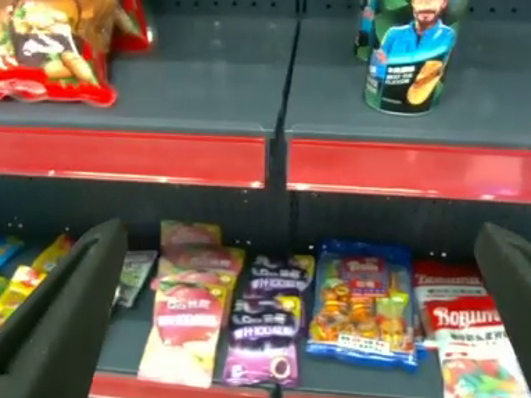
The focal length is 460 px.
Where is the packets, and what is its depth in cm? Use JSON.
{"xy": [257, 319], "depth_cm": 71.4}
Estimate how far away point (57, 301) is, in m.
0.092
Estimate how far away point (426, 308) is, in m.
0.704
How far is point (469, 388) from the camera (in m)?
0.640
